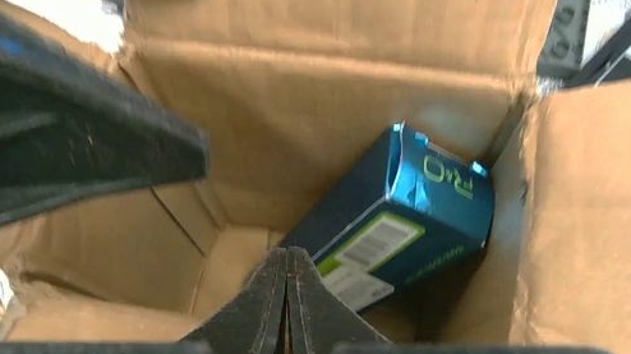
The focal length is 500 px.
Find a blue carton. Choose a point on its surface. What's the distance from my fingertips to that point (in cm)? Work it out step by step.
Where the fingertips would meet: pixel (287, 259), depth ≈ 14.9 cm
Blue carton: pixel (409, 211), depth ≈ 19.5 cm
Forward = object depth - fingertip depth = 19.5 - 14.9 = 4.6 cm
Right of the fingertips ≈ 4.7 cm
Down from the fingertips ≈ -1.3 cm
Total distance = sqrt(forward^2 + right^2 + down^2) = sqrt(4.6^2 + 4.7^2 + (-1.3)^2) = 6.7 cm
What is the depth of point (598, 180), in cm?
14.9
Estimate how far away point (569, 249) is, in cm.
14.7
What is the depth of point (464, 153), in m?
0.216
